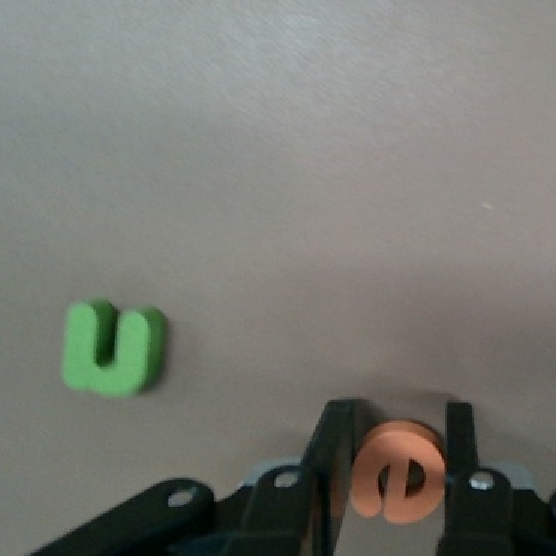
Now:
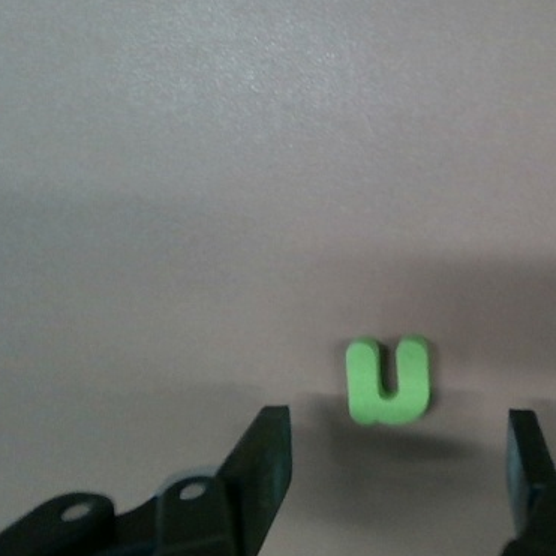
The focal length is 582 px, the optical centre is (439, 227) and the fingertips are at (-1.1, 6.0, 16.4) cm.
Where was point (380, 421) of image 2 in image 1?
[92, 388]
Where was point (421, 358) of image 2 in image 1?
[144, 332]
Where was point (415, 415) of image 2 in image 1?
[127, 389]
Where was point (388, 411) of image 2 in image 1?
[102, 379]
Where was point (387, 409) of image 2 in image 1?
[100, 377]
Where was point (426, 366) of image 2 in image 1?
[147, 340]
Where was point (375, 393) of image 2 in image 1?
[91, 359]
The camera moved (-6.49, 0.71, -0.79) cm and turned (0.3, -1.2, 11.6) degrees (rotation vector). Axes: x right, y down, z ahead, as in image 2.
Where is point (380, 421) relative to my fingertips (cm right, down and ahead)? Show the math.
Same point in image 1: (92, 388)
Lens distortion: small
Corrected for the turn = (92, 388) rotated by (-0.3, 1.2, -11.6) degrees = (147, 454)
Disparity in x = 147 − 380 = -233 px
Pixels from centre = 147 − 439 = -292 px
Depth = (focal length × move right − pixels from centre × move ahead) ÷ disparity = (582 × (-6.49) − (-292) × (-0.79)) ÷ (-233) = (-3777.18 − 230.68) ÷ (-233) = -4007.86 ÷ (-233) = 17.2 cm
Right of the camera = (x − centre x) × depth ÷ focal length = (380 − 439) × 17.2 ÷ 582 = -1.7 cm
Down from the camera = (y − centre y) × depth ÷ focal length = (421 − 227) × 17.2 ÷ 582 = 5.7 cm
Offset = (right, down, depth) − fingertips = (-1.7, 5.7, 17.2) − (-1.1, 6.0, 16.4) = (-0.6, -0.3, 0.8) cm
Would the fingertips close on that exact spot? maybe
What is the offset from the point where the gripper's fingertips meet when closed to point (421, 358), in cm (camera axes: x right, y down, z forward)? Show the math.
Same point in image 1: (144, 332)
Lens distortion: small
Corrected for the turn = (144, 332) rotated by (-0.3, 1.2, -11.6) degrees = (186, 390)
Disparity in x = 186 − 421 = -235 px
Pixels from centre = 186 − 439 = -253 px
Depth = (focal length × move right − pixels from centre × move ahead) ÷ disparity = (582 × (-6.49) − (-253) × (-0.79)) ÷ (-235) = (-3777.18 − 199.87) ÷ (-235) = -3977.05 ÷ (-235) = 16.9 cm
Right of the camera = (x − centre x) × depth ÷ focal length = (421 − 439) × 16.9 ÷ 582 = -0.5 cm
Down from the camera = (y − centre y) × depth ÷ focal length = (358 − 227) × 16.9 ÷ 582 = 3.8 cm
Offset = (right, down, depth) − fingertips = (-0.5, 3.8, 16.9) − (-1.1, 6.0, 16.4) = (0.6, -2.2, 0.5) cm
Would the fingertips close on that exact spot? no
